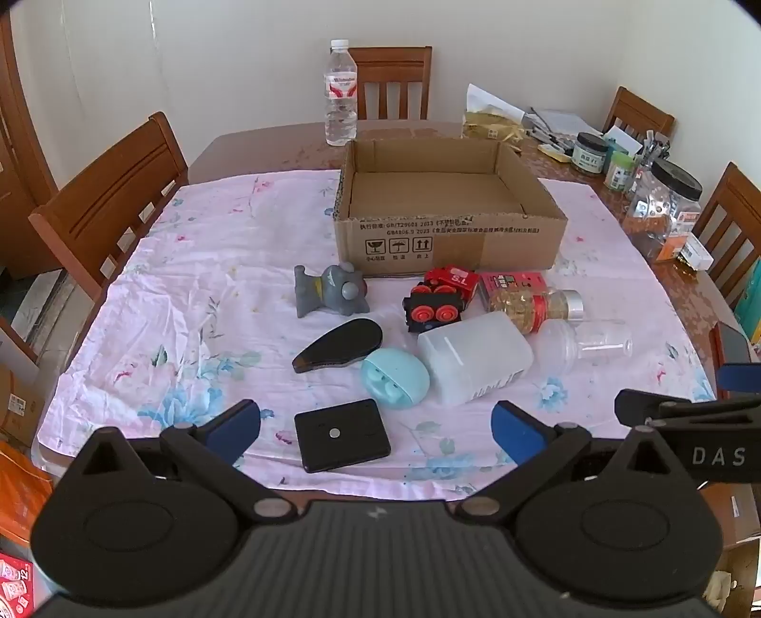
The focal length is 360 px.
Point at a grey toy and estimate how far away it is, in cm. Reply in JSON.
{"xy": [331, 290], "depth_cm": 33.1}
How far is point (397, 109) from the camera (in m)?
1.24
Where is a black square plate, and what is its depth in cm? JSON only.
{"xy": [340, 440], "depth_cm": 25.8}
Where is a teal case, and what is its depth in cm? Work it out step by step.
Location: (395, 378)
Edges: (370, 353), (419, 402)
Size in the image = sqrt((419 - 370)^2 + (402 - 353)^2) = 69 px
Physical size ≈ 5.8 cm
Distance from the camera = focal length * physical size / size in the image = 360 * 5.8 / 69 = 30.3 cm
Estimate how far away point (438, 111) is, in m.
1.30
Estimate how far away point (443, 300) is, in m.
0.30
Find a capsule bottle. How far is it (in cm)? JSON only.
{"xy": [538, 307], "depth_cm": 30.5}
